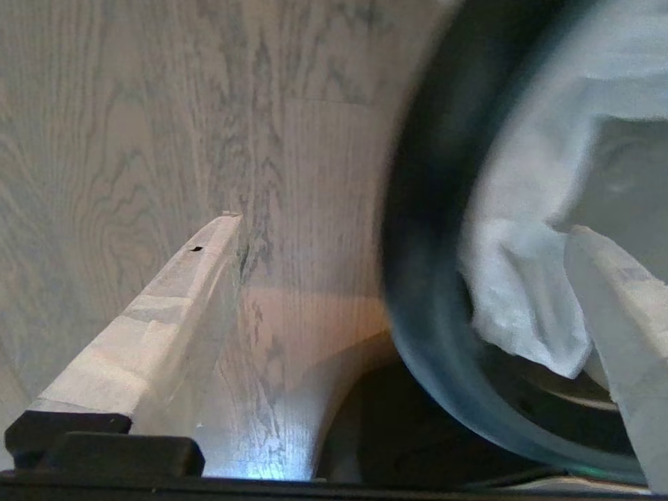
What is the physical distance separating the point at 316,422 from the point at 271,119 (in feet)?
1.491

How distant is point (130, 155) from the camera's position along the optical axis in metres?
0.479

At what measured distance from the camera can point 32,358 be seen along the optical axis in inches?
25.77

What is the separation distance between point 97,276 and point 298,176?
28.4 centimetres

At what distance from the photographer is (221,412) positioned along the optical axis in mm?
687

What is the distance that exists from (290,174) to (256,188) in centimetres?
4.0

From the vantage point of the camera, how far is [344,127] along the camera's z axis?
17.69 inches

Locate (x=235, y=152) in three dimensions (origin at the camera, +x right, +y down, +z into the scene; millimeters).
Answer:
(-100, -99, 470)

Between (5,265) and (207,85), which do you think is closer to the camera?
(207,85)

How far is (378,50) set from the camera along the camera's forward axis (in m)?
0.408

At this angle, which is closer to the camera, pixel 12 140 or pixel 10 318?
pixel 12 140

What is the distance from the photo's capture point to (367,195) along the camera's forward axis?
482mm

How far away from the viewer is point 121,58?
43.4cm

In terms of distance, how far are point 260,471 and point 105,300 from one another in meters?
0.393

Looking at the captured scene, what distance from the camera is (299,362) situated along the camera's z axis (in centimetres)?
61.6

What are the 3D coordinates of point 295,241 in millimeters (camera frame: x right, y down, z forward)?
(-43, -10, 516)

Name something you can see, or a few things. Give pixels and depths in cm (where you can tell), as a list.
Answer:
- wood floor (92, 140): 47.6 cm
- trash bag (523, 307)
